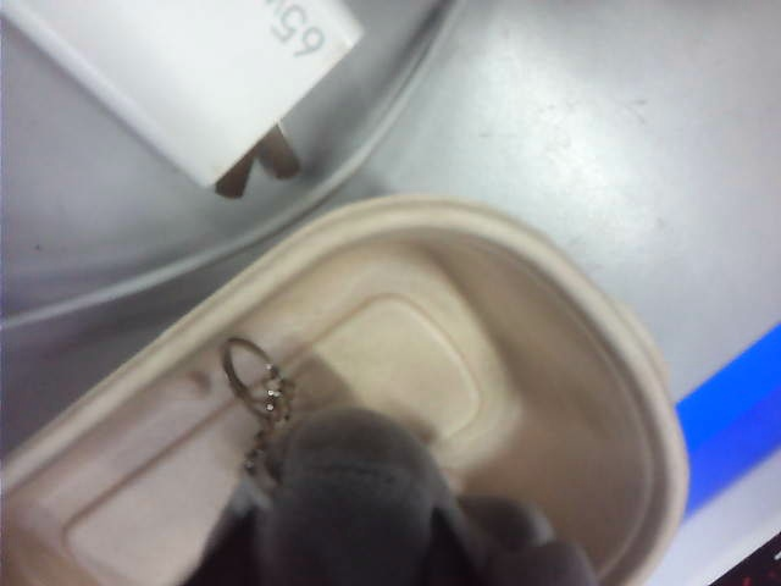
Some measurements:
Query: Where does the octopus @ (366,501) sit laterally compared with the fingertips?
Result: right 4 mm
